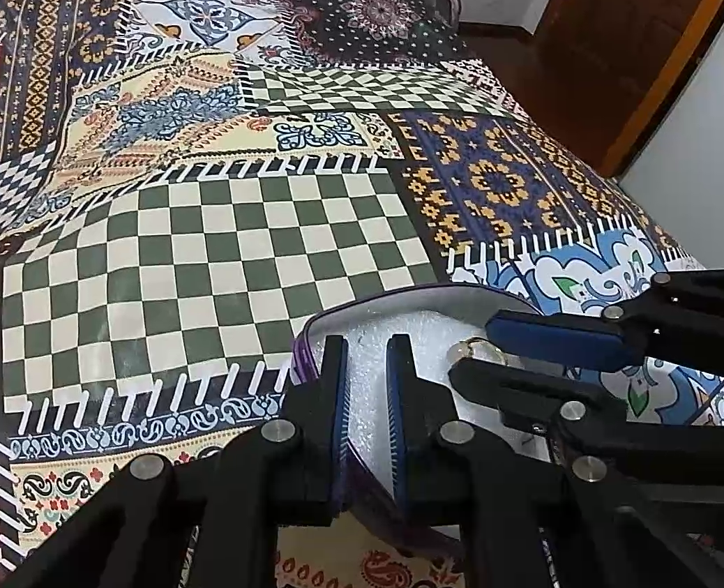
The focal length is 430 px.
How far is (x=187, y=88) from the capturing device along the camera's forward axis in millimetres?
321

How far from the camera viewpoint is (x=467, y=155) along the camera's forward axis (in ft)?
0.866

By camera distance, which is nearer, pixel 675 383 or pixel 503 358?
pixel 503 358

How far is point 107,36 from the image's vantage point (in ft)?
1.056

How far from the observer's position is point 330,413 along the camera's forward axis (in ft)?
0.293

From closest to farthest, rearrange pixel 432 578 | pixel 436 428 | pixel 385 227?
pixel 436 428 < pixel 432 578 < pixel 385 227

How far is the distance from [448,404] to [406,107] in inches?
9.36

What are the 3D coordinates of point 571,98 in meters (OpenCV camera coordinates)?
(0.965, -0.873, 1.643)

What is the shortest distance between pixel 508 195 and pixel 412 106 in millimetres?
95

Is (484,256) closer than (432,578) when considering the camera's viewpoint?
No

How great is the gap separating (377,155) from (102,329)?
0.554ft

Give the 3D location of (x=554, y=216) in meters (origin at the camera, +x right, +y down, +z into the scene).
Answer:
(0.121, -0.047, 0.249)

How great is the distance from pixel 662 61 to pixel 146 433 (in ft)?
6.081

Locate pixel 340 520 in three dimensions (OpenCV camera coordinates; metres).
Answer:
(-0.007, 0.077, 0.130)

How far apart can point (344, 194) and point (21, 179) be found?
0.275 meters

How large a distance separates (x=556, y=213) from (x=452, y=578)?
218 millimetres

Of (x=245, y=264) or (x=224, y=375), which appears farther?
(x=245, y=264)

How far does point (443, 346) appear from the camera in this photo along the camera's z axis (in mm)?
156

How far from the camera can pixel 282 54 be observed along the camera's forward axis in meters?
0.412

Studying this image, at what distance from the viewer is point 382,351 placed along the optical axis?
5.76 inches

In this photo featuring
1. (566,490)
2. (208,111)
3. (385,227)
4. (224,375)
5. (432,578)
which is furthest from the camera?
(208,111)

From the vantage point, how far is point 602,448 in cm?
9.0

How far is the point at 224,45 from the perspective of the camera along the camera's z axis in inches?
15.43
